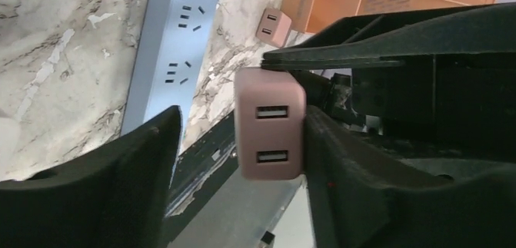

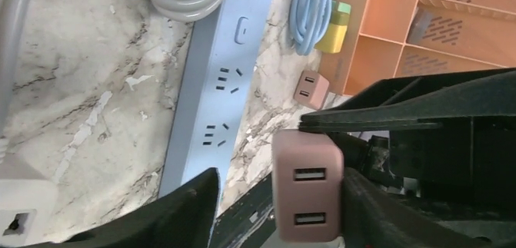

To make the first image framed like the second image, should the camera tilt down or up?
up
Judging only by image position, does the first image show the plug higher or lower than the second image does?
higher
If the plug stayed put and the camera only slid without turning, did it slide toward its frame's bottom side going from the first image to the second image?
no
